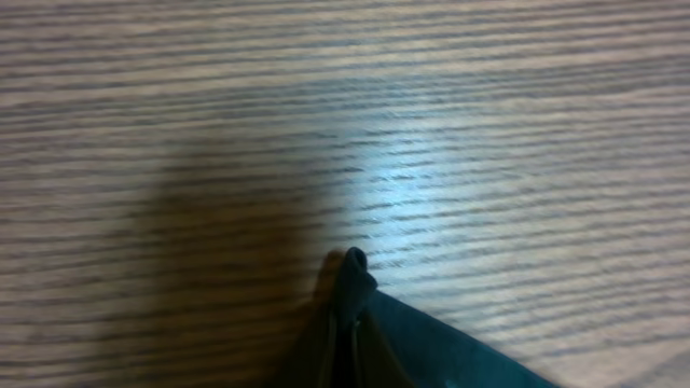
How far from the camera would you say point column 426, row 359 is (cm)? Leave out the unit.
10.0
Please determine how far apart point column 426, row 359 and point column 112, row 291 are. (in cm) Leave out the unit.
9.0
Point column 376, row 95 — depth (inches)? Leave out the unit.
4.2
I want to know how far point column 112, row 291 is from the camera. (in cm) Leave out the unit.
9.5
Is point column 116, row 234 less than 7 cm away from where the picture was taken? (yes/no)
No
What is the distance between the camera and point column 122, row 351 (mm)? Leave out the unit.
94
